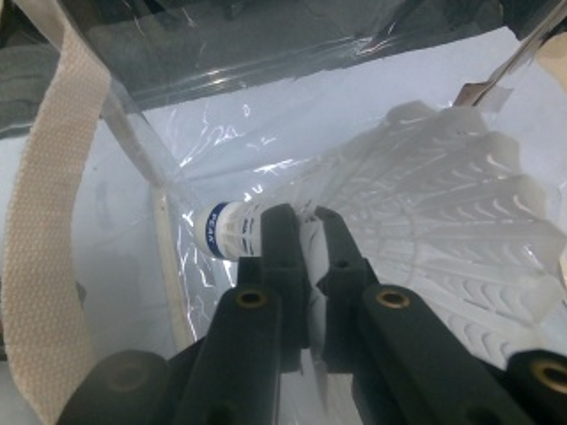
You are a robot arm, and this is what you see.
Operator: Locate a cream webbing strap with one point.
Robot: column 48, row 231
